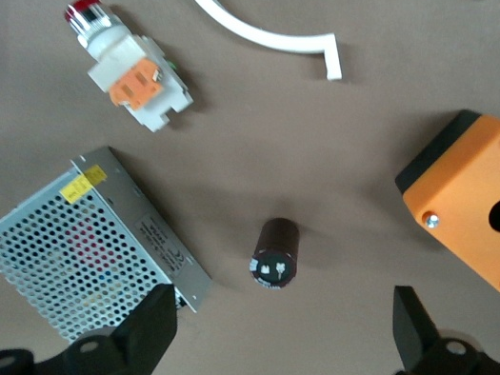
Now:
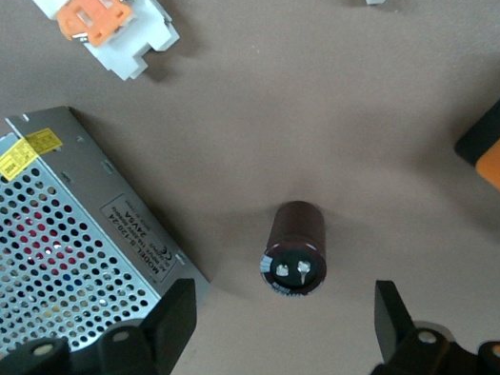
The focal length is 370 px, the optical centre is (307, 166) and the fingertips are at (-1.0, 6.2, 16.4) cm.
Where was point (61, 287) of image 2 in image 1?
[103, 281]
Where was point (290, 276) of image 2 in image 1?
[270, 274]
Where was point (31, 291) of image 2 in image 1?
[81, 283]
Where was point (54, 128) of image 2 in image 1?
[101, 165]
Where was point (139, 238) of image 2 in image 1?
[160, 245]
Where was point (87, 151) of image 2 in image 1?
[122, 180]
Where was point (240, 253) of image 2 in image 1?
[235, 256]
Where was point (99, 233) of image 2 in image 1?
[133, 241]
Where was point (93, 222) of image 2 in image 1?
[129, 233]
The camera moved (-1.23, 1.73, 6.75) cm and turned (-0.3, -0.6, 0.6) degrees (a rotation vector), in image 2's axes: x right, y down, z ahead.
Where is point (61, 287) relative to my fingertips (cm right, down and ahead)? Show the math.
Match in image 1: (103, 281)
Lens distortion: small
Corrected for the turn = (103, 281) rotated by (0.3, 0.6, -0.6) degrees = (110, 280)
Shift in x = 110 - 61 = 49 px
Pixels from centre = 110 - 307 = -197 px
Depth = (focal length * move right - pixels from centre * move ahead) / shift = (370 * (-1.23) - (-197) * 6.75) / 49 = (-455.1 - (-1329.75)) / 49 = 874.65 / 49 = 17.8 cm
Right of the camera: about -12.0 cm
Down from the camera: about 5.9 cm
From the fingertips = (right, down, depth) - fingertips = (-12.0, 5.9, 17.8) - (-1.0, 6.2, 16.4) = (-11.0, -0.3, 1.4) cm
Between the fingers? no
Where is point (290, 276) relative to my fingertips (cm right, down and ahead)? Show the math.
Match in image 1: (270, 274)
Lens distortion: small
Corrected for the turn = (270, 274) rotated by (0.3, 0.6, -0.6) degrees = (275, 272)
Shift in x = 275 - 290 = -15 px
Pixels from centre = 275 - 307 = -32 px
Depth = (focal length * move right - pixels from centre * move ahead) / shift = (370 * (-1.23) - (-32) * 6.75) / (-15) = (-455.1 - (-216)) / (-15) = -239.1 / (-15) = 15.9 cm
Right of the camera = (x - centre x) * depth / focal length = (290 - 307) * 15.9 / 370 = -0.7 cm
Down from the camera = (y - centre y) * depth / focal length = (276 - 166) * 15.9 / 370 = 4.7 cm
From the fingertips = (right, down, depth) - fingertips = (-0.7, 4.7, 15.9) - (-1.0, 6.2, 16.4) = (0.3, -1.5, -0.5) cm
Between the fingers? maybe
